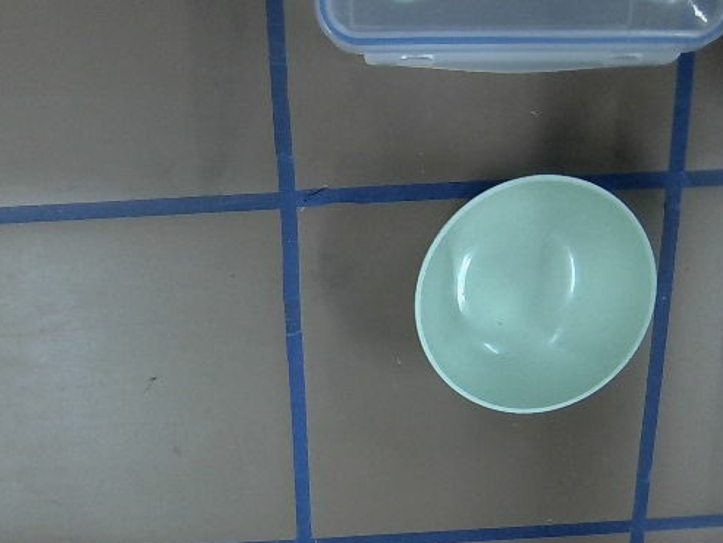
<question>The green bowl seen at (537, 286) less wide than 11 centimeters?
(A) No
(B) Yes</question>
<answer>A</answer>
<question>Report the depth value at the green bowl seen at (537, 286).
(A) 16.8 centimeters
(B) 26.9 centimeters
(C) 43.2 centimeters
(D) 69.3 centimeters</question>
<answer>C</answer>
